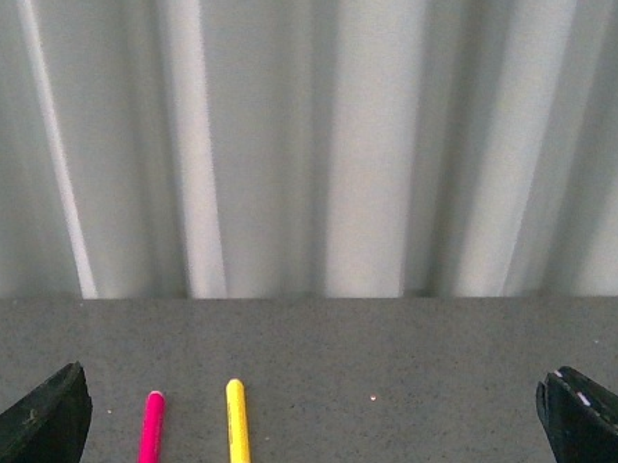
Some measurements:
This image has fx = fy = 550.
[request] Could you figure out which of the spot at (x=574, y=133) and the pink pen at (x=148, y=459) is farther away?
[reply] spot at (x=574, y=133)
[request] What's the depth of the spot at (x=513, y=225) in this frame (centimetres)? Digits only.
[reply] 60.6
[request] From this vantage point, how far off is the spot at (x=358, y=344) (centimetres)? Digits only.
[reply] 57.3
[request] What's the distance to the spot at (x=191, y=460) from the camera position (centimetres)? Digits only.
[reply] 42.9
